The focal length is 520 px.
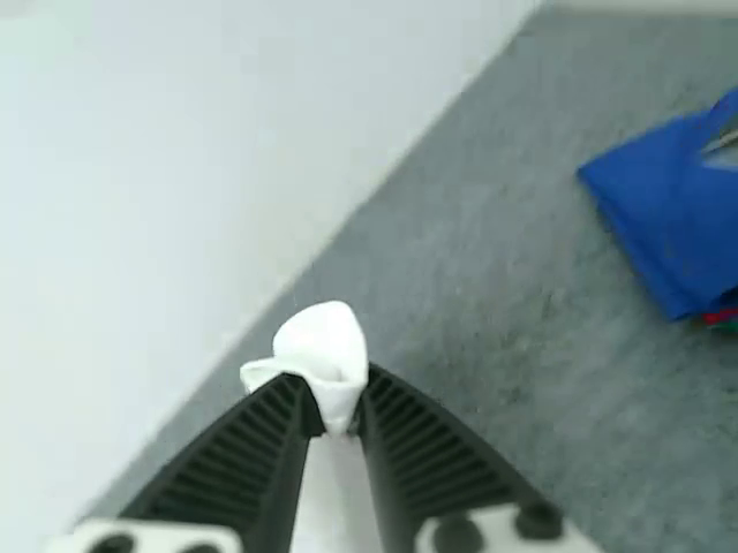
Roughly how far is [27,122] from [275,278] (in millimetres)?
271

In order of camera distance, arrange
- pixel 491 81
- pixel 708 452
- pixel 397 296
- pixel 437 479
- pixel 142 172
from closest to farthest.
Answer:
pixel 437 479 → pixel 708 452 → pixel 142 172 → pixel 397 296 → pixel 491 81

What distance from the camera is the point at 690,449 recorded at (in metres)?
0.343

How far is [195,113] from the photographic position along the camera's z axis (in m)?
0.459

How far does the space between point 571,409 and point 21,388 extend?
0.456m

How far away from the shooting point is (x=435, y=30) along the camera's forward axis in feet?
1.974

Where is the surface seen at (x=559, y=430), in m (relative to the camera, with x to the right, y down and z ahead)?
(0.141, 0.112, 0.383)

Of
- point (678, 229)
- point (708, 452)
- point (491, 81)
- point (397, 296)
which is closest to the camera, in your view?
point (708, 452)

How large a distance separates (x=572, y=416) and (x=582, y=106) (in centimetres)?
35.7

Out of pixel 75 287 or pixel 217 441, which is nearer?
pixel 217 441

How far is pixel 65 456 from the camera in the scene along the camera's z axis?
49.8 cm

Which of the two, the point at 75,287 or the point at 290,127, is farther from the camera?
the point at 290,127

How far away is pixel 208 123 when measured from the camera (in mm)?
470

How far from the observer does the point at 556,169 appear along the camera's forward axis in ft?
1.756

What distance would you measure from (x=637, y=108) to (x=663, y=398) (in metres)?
0.319

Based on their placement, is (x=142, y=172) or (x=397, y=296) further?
(x=397, y=296)

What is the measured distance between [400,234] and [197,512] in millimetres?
499

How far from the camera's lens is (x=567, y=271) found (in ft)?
1.508

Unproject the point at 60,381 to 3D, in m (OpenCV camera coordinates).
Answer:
(-0.277, 0.094, 0.472)

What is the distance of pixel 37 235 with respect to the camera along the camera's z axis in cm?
41.6

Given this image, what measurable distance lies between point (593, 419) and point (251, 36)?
42.4cm

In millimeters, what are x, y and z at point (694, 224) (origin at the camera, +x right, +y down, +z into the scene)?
(236, -38, 376)

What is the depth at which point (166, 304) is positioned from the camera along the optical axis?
0.509m
